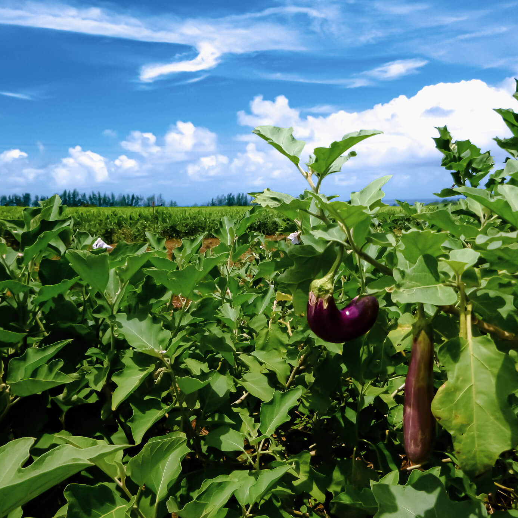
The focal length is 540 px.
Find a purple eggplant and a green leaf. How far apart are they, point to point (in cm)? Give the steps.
Purple eggplant: at (419, 395), depth ≈ 72.6 cm
Green leaf: at (476, 401), depth ≈ 67.1 cm
Gap in the image plane ≈ 5.4 cm
Depth gap = 72.6 − 67.1 = 5.5 cm
Straight-line distance = √(gap in the image plane² + depth gap²) = √(5.4² + 5.5²) = 7.7 cm
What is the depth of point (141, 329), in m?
0.94
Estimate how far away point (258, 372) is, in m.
1.08
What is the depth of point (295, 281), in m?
0.87
